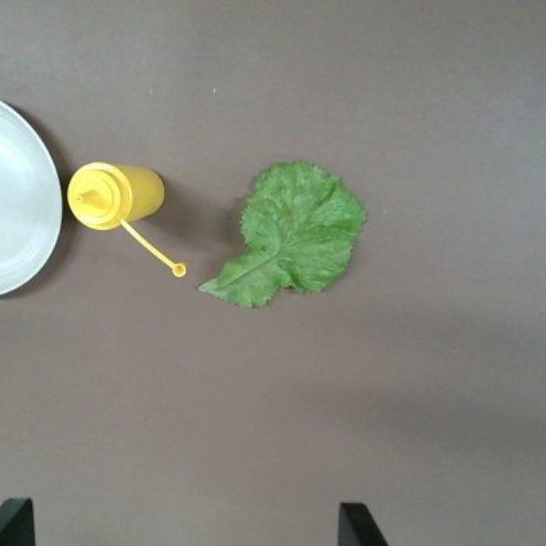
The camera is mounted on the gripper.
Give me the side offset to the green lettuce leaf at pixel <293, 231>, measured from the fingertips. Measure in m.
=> I'd say 0.079 metres right.
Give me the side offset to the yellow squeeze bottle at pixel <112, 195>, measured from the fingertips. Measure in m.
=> I'd say 0.066 metres left.
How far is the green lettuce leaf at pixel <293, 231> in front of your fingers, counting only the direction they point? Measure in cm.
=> Approx. 34.7 centimetres.
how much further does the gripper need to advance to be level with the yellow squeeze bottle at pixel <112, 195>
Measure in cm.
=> 21.7 centimetres ahead.
